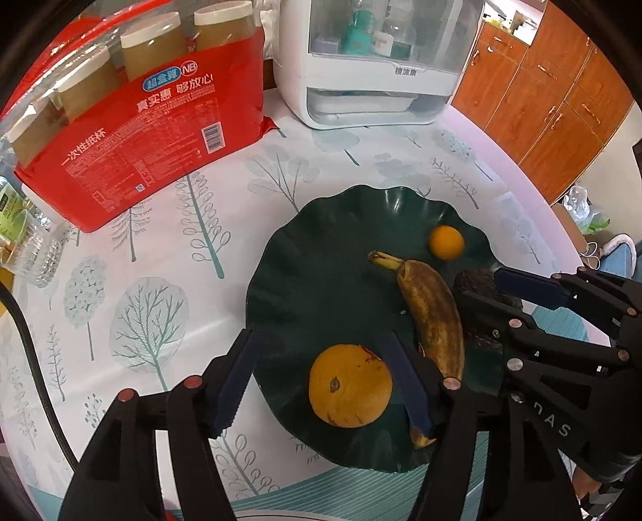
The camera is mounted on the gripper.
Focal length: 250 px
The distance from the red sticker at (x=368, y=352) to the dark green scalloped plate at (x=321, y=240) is 4.0 inches.
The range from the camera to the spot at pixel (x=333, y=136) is 11.3 inches.
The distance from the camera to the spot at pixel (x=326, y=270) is 7.8 inches.
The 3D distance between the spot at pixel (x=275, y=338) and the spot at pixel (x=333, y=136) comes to 10.1 inches.
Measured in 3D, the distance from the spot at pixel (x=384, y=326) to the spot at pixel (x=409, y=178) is 7.1 inches.
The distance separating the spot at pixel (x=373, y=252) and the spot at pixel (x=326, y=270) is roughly 1.6 inches.
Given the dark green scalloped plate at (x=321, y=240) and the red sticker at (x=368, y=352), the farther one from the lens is the dark green scalloped plate.
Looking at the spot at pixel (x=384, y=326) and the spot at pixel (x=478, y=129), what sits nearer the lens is the spot at pixel (x=384, y=326).
